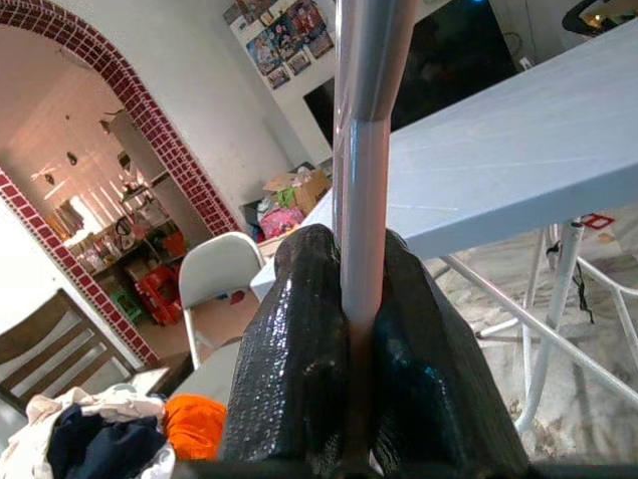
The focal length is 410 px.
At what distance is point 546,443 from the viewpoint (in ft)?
3.207

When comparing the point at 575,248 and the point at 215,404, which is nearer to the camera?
the point at 575,248

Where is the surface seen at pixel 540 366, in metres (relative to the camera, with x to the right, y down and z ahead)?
(0.432, 0.247, 0.793)

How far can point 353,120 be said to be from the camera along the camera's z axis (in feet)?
0.198

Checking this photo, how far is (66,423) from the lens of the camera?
27.52 inches

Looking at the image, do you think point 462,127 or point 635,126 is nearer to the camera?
point 635,126

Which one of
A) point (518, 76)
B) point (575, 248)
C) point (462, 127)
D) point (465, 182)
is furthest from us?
point (518, 76)

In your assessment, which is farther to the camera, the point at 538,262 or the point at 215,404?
the point at 538,262

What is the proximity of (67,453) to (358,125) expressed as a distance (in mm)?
835

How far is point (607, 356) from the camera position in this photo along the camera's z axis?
3.531 feet

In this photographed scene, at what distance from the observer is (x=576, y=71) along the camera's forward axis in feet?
2.562

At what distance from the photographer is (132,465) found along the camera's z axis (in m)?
0.661

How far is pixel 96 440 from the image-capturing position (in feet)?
2.295

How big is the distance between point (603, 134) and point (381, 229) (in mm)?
535

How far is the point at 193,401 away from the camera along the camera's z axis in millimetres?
843

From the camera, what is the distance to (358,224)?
61 millimetres

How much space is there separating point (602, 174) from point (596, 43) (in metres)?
0.684

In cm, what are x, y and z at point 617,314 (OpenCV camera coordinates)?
(86.2, 21.7, 117.2)

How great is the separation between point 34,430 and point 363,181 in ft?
2.913

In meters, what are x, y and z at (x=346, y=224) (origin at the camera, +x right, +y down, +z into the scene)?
(0.004, -0.002, 0.063)

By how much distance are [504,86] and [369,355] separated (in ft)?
3.564

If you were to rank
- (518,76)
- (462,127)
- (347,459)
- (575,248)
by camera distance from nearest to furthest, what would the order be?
(347,459), (575,248), (462,127), (518,76)
